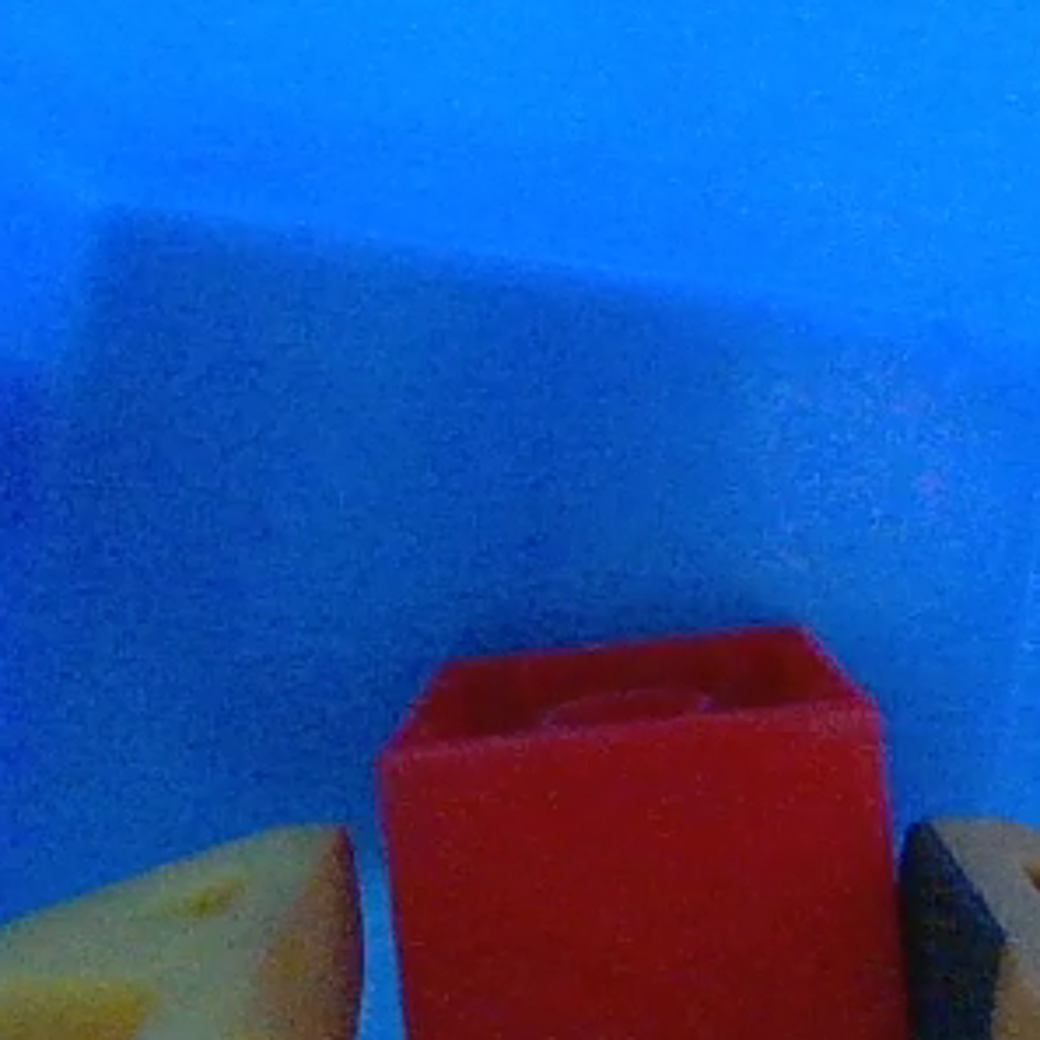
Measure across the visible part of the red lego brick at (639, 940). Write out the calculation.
Physical span ~ 3.0 cm
Edge pixels: (400, 964), (895, 916)
Span in pixels = sqrt((895 - 400)**2 + (964 - 916)**2) = 497 px
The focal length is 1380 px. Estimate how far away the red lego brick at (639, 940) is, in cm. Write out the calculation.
Depth = focal length * physical span / span in pixels = 1380 * 3.0 / 497 = 8.3 cm
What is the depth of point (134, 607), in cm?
11.8
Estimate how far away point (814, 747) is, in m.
0.083
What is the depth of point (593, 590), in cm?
11.9
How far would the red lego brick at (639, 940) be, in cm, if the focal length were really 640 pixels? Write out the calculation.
Depth = focal length * physical span / span in pixels = 640 * 3.0 / 497 = 3.9 cm
